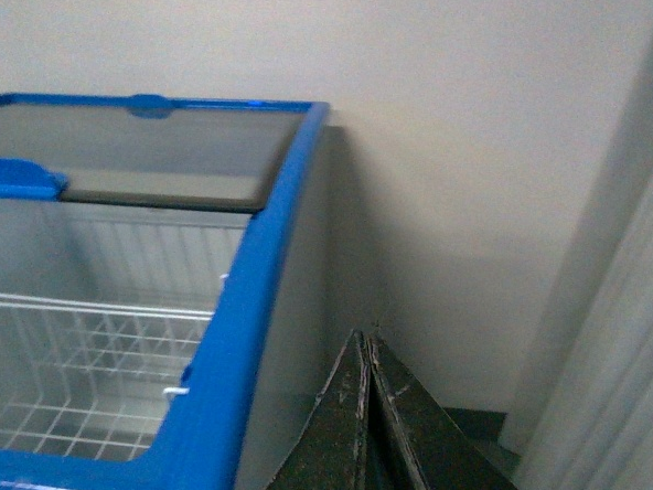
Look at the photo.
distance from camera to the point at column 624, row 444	539 millimetres
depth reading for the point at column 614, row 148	631 millimetres
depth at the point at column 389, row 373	80 millimetres
